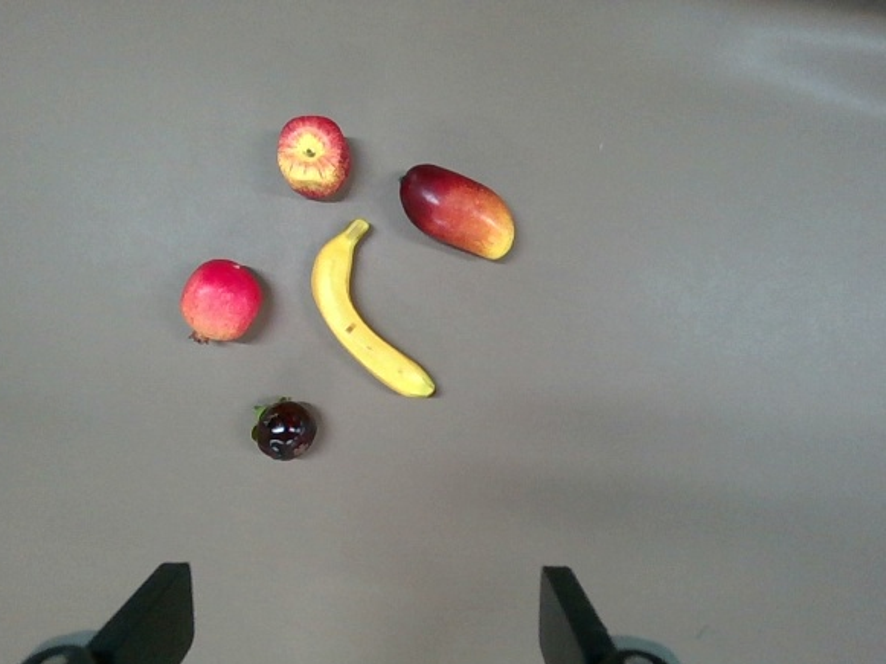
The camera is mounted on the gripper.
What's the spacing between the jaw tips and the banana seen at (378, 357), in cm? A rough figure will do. 43
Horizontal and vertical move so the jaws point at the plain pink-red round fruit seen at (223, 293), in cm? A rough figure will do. left 16 / up 10
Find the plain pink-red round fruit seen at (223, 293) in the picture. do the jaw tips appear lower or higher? lower
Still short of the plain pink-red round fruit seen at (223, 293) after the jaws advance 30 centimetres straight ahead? yep
